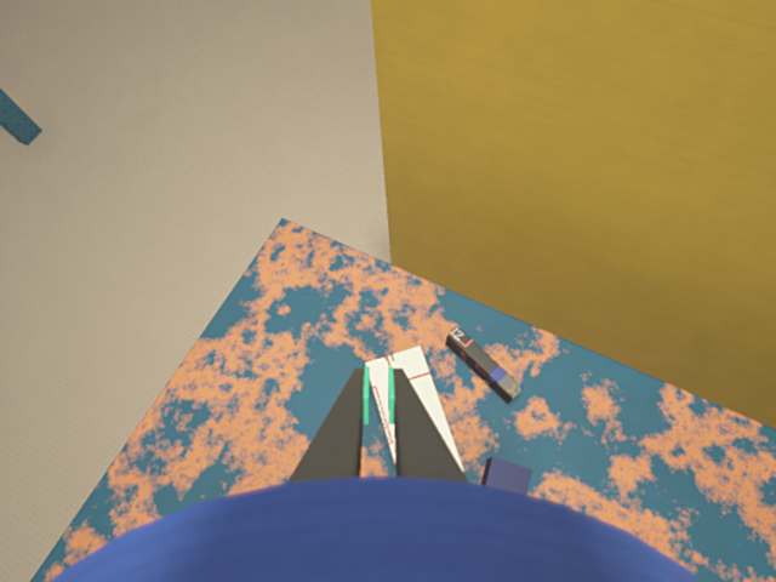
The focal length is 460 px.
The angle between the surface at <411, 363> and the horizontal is 0 degrees.
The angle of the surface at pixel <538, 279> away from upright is 0 degrees.
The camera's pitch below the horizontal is 66 degrees.
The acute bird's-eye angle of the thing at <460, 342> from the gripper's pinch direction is 47 degrees.
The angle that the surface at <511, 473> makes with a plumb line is 90 degrees.
